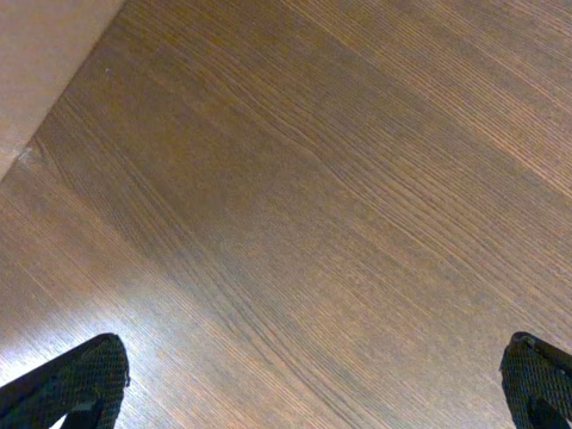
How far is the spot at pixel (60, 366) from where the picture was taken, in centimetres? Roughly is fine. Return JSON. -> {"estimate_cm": 8}
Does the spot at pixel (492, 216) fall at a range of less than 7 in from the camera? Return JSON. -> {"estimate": false}
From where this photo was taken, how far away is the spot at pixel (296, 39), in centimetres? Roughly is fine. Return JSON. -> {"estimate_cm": 38}
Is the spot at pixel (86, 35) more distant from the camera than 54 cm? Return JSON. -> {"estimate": false}
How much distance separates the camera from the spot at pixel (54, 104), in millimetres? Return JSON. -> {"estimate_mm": 447}
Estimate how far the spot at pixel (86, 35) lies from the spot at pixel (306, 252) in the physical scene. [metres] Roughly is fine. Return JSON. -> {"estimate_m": 0.33}
